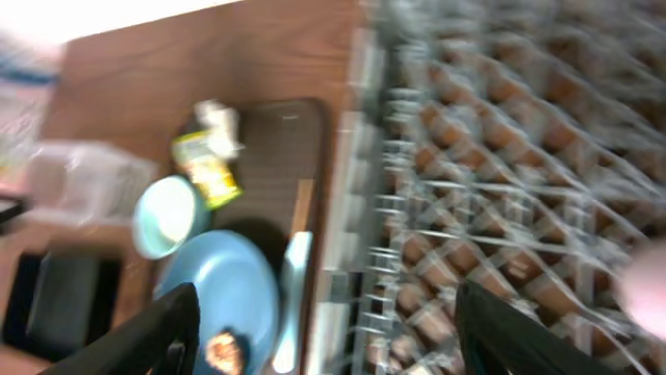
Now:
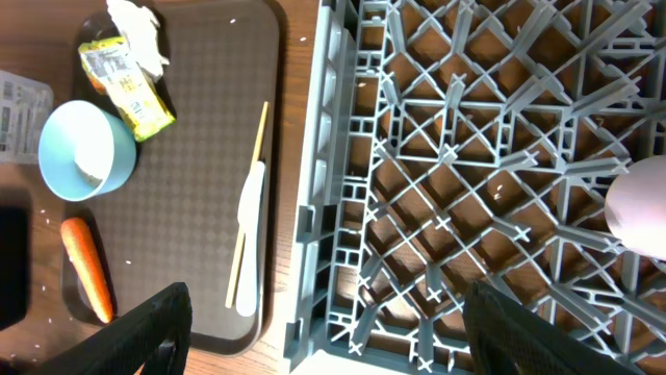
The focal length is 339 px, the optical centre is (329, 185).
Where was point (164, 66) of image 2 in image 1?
[241, 150]
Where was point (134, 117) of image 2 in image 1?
[211, 191]
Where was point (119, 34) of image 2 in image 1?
[208, 128]
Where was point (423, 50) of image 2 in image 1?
[445, 141]
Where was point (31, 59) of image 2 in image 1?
[144, 145]
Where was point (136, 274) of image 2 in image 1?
hidden
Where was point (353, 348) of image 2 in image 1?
out of view
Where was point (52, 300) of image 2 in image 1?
hidden
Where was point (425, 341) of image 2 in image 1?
out of view
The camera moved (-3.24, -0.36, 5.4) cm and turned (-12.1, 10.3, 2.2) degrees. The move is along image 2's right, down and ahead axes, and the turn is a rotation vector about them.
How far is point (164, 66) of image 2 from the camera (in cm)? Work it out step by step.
Match in image 1: (241, 150)
Lens distortion: small
With the camera's turn undone = (241, 150) rotated by (12.1, -10.3, -2.2) degrees = (163, 75)
Shift in y = 75 - 66 = 9 px, too small to triangulate
Depth ≈ 42.3 cm
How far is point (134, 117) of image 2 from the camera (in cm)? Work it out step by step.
Match in image 1: (211, 191)
Lens distortion: small
With the camera's turn undone = (211, 191) rotated by (12.1, -10.3, -2.2) degrees = (133, 122)
Shift in y = 122 - 117 = 5 px, too small to triangulate
Depth ≈ 40.6 cm
